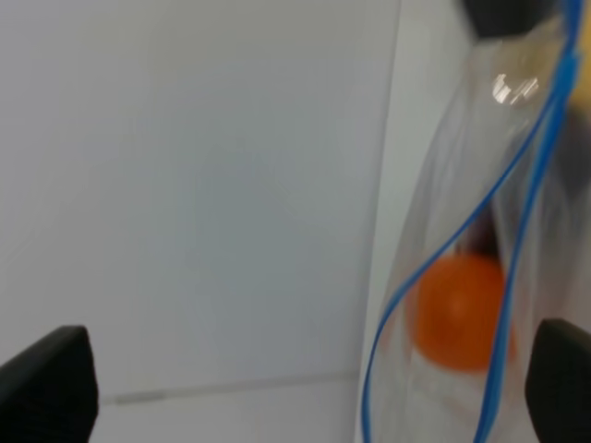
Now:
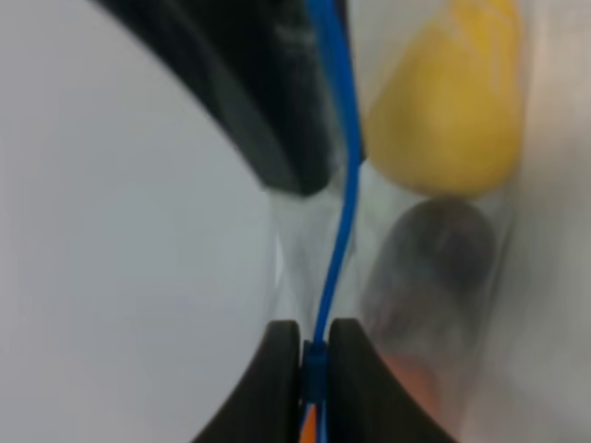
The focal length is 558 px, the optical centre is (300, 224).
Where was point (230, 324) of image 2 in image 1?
[349, 250]
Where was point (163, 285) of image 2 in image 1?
[299, 212]
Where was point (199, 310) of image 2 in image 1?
[326, 236]
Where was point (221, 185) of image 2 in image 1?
[353, 131]
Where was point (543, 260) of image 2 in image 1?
out of view
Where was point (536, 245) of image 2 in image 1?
out of view
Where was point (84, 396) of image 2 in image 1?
[229, 297]
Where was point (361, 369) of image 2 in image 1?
on the gripper
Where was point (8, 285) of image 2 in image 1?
[182, 199]
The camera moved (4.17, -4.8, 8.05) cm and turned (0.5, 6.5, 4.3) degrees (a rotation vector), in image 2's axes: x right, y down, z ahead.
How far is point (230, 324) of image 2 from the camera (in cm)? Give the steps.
In image 1: (349, 250)
Lens distortion: small
With the camera's turn undone = (349, 250) rotated by (-0.5, -6.5, -4.3) degrees = (288, 253)
Disparity in y = 253 - 324 = -71 px
Pixels from centre = 253 - 224 = 29 px
Depth = (focal length * move down - pixels from centre * move ahead) / disparity = (558 * (-4.8) - 29 * 8.05) / (-71) = (-2678.4 - 233.45) / (-71) = -2911.85 / (-71) = 41.0 cm
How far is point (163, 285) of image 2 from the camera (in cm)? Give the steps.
In image 1: (299, 212)
Lens distortion: small
With the camera's turn undone = (299, 212) rotated by (-0.5, -6.5, -4.3) degrees = (235, 219)
Disparity in x = 235 - 163 = 72 px
Pixels from centre = 235 - 300 = -65 px
Depth = (focal length * move right - pixels from centre * move ahead) / disparity = (558 * 4.17 - (-65) * 8.05) / 72 = (2326.86 - (-523.25)) / 72 = 2850.11 / 72 = 39.6 cm
